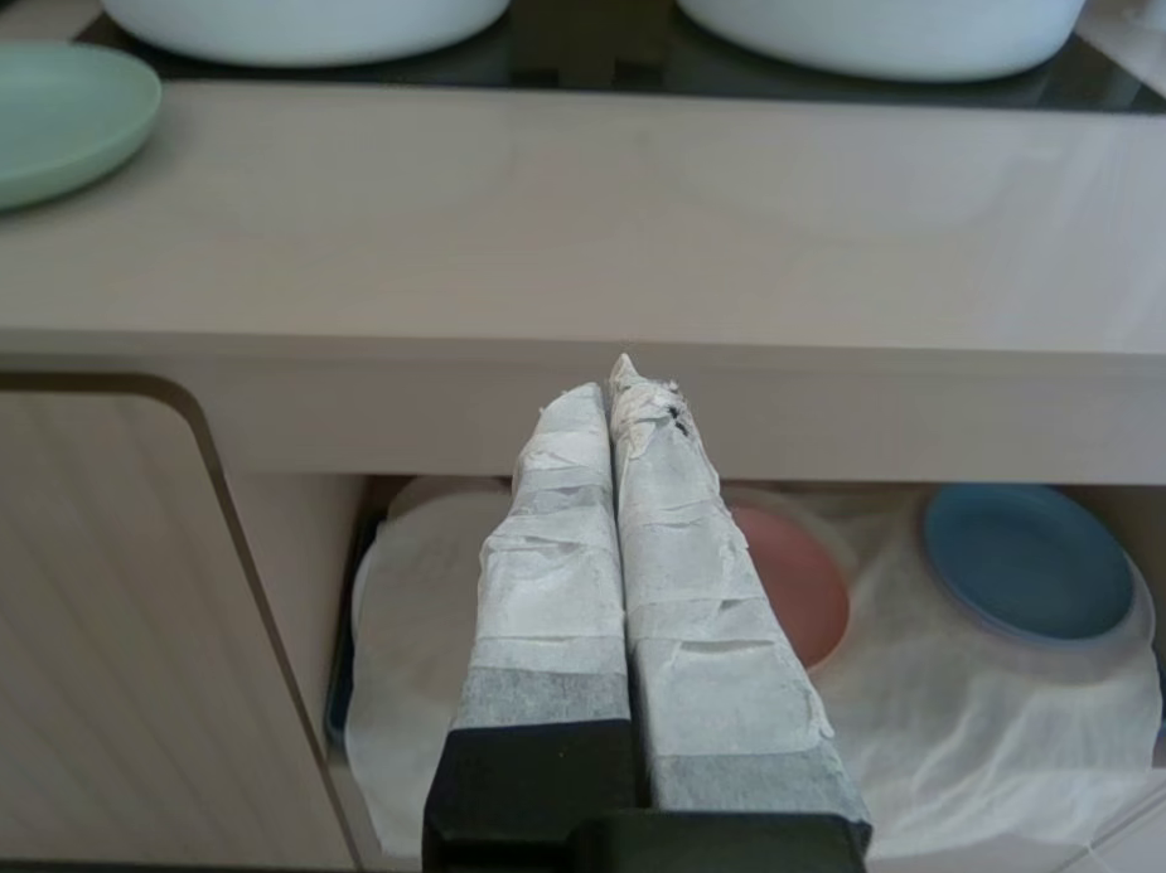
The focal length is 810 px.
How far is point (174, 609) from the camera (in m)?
0.500
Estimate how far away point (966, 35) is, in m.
0.555
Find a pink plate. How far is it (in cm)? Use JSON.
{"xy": [798, 572], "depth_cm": 79.4}
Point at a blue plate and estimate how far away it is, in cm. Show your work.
Location: (1027, 559)
Edge pixels: (932, 564), (1127, 564)
Size in pixels = 1127 − 932 = 195 px
True size ≈ 19.7 cm
Distance from the camera = focal length × true size / size in pixels = 810 × 19.7 / 195 = 81.8 cm
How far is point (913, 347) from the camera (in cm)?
37.3
